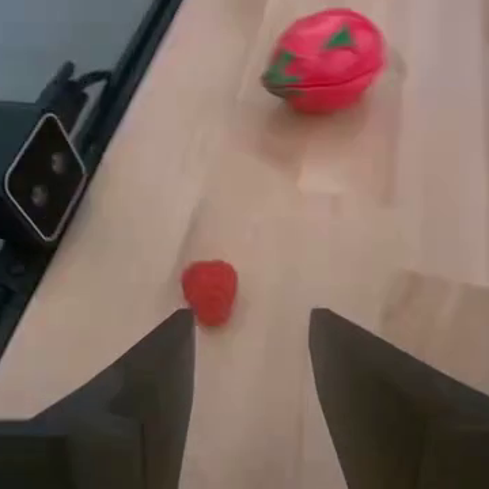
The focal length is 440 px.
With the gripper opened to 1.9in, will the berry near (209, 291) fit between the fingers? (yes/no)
yes
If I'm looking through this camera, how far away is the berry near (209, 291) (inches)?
The camera is 6.9in from the berry near (209, 291).
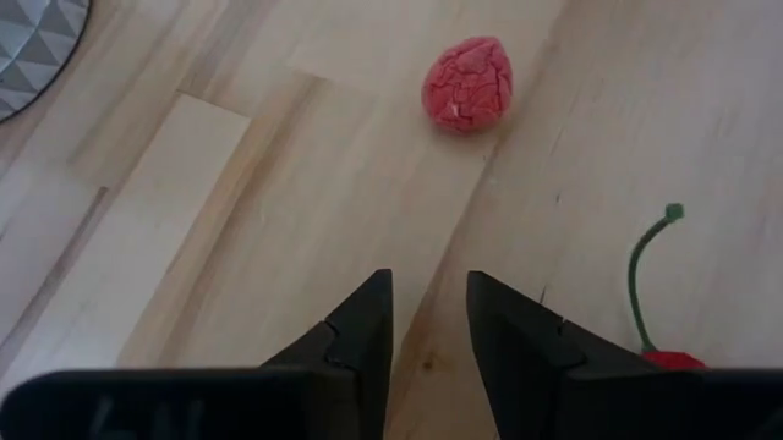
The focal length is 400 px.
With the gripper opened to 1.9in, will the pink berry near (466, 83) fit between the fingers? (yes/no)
yes
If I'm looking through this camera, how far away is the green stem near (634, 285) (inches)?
The camera is 4.4in from the green stem near (634, 285).
